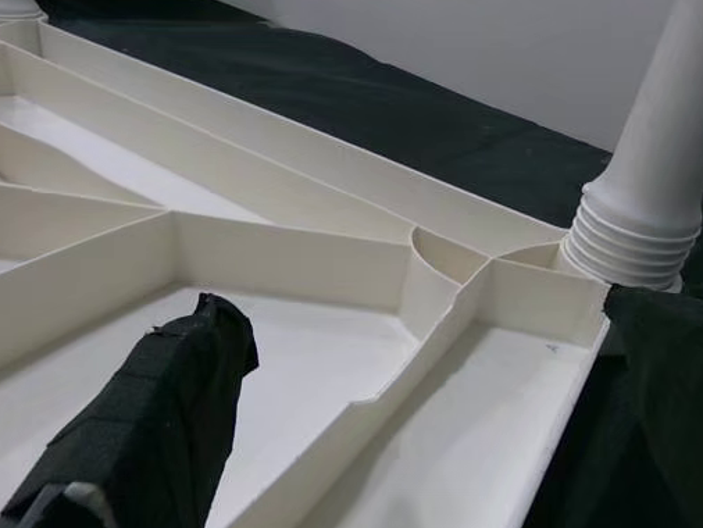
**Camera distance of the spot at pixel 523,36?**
560 millimetres

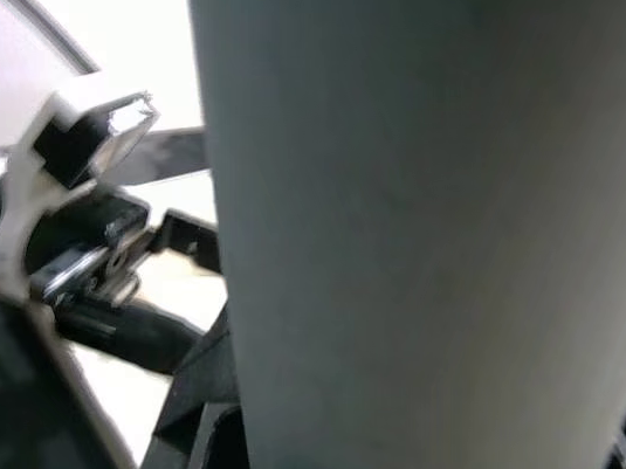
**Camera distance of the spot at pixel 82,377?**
240 millimetres

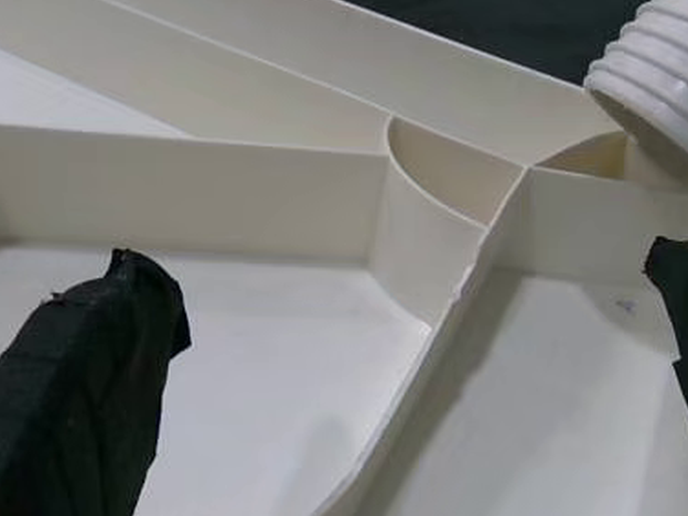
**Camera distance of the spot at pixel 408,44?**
244 millimetres

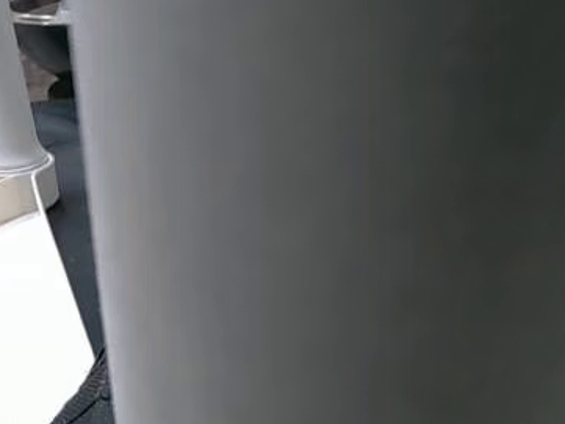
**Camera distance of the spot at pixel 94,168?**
53 millimetres

